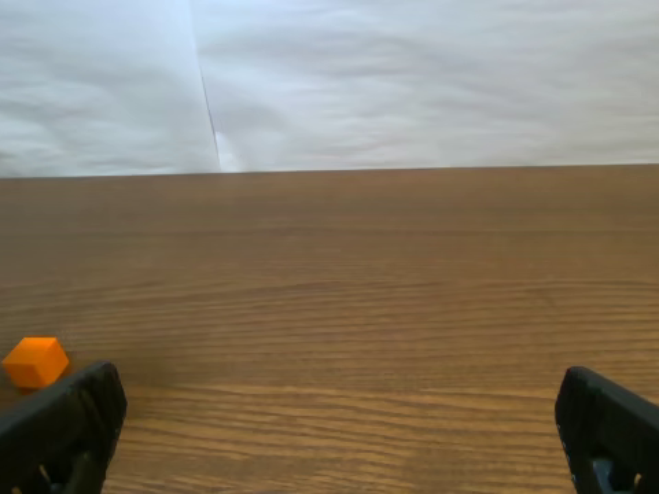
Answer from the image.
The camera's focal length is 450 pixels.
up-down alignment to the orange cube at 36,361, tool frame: down by 14.6 cm
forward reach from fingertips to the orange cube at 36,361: 16.5 cm
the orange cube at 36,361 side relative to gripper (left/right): left
